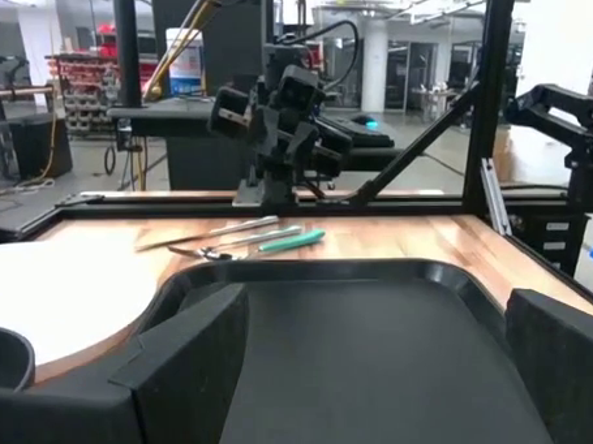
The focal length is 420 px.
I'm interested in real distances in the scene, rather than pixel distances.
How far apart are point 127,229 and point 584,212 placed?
83.5 cm

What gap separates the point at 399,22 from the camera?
415.4 cm

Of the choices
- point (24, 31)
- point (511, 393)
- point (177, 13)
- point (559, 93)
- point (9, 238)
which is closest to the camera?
point (511, 393)

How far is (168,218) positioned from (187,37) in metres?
0.848

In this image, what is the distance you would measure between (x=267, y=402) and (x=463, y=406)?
0.513 ft

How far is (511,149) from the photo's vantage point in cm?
329.0

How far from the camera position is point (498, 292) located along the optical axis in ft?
1.653

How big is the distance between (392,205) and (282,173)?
214mm

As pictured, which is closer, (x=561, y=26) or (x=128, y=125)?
(x=128, y=125)

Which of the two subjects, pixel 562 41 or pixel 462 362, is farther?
pixel 562 41

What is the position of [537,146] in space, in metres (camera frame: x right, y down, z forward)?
(1.888, -0.594, 3.127)

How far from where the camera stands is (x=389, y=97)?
14.477ft

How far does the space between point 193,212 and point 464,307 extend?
499mm

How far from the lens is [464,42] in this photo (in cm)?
403.3

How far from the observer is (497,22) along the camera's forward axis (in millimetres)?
660

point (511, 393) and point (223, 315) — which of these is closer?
point (223, 315)

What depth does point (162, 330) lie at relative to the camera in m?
0.080

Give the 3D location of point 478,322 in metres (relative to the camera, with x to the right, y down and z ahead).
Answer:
(0.198, 0.109, 0.438)

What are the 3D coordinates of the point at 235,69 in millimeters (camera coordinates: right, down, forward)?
(-200, -509, 1445)

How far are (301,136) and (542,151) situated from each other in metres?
3.173

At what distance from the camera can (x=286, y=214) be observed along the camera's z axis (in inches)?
30.71

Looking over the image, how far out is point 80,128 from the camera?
4761 millimetres

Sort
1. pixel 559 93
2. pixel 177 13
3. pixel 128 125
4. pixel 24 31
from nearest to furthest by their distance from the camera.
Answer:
pixel 559 93
pixel 128 125
pixel 177 13
pixel 24 31
